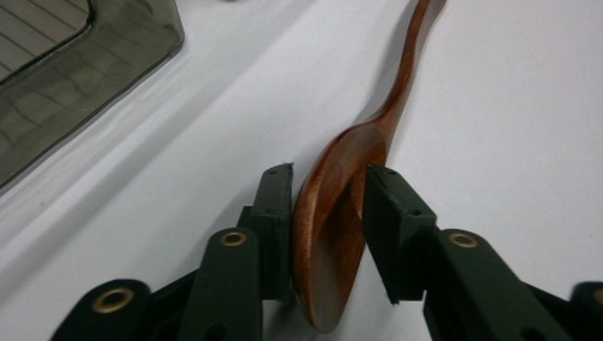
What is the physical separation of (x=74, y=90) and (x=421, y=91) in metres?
0.140

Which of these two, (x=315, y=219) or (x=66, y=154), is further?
(x=66, y=154)

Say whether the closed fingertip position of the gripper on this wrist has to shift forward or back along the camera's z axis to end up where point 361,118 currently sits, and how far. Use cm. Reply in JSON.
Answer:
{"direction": "forward", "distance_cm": 2.0}

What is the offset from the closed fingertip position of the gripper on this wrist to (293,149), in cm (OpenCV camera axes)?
(-1.3, -1.6, 1.1)

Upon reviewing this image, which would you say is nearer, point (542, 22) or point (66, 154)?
point (66, 154)

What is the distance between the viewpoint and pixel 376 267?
0.299 feet

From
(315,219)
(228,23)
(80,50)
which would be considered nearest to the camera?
(315,219)

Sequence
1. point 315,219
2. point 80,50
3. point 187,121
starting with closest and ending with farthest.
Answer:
point 315,219 → point 80,50 → point 187,121

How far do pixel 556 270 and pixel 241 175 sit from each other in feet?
0.398

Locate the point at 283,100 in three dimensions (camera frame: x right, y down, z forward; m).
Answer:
(-0.008, -0.031, 0.135)

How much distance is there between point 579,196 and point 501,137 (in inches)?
1.48

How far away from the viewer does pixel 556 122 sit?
141mm

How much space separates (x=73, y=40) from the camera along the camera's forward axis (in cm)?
9.8

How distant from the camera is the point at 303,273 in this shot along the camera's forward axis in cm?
7.6

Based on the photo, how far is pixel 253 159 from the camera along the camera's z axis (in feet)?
0.399

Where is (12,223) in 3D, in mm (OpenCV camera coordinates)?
(-99, 18, 105)

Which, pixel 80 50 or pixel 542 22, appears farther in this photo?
pixel 542 22

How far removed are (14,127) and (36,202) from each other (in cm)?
2.7

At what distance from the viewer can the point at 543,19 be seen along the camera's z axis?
0.557 ft

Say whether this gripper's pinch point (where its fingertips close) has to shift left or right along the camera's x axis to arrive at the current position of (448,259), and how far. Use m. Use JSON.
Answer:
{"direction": "right", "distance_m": 0.020}

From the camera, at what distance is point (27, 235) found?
0.104m

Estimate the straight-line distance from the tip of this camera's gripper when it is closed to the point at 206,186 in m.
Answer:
0.045

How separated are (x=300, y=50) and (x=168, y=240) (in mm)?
102

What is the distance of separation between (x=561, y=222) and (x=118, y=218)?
0.547 ft

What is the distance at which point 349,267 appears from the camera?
0.090 metres

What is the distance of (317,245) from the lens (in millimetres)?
81

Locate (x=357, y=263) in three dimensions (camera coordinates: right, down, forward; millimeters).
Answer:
(17, 28, 92)
